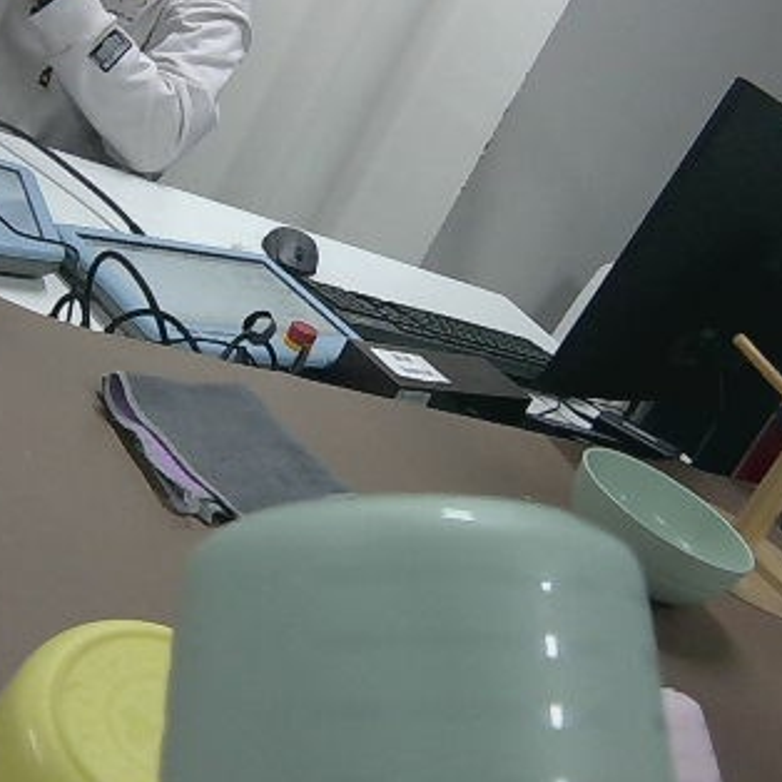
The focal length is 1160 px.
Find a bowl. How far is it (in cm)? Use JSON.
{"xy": [673, 511], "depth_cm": 86.2}
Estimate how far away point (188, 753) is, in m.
0.124
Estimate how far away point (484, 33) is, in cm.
256.6
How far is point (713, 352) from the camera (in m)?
1.190
